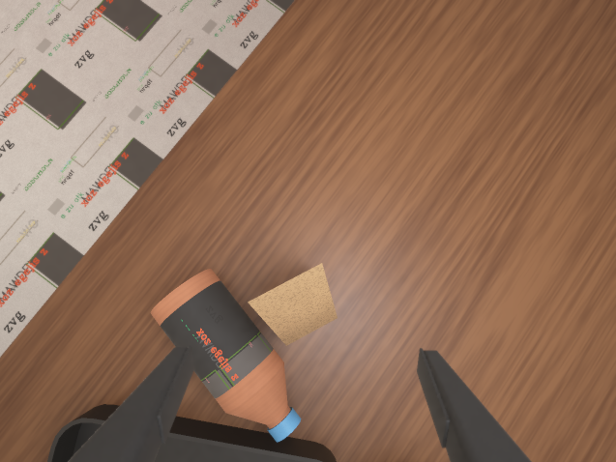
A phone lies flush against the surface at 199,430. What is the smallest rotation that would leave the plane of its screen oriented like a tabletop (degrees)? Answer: 90°
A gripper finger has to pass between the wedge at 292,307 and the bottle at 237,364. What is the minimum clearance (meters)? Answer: 0.011 m
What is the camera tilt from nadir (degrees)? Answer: 8°
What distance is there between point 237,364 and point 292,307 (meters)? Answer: 0.072 m
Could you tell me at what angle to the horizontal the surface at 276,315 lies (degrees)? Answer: 68°
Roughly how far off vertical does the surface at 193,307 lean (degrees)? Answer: 79°
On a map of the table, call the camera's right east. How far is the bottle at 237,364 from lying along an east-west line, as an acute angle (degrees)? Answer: 51°
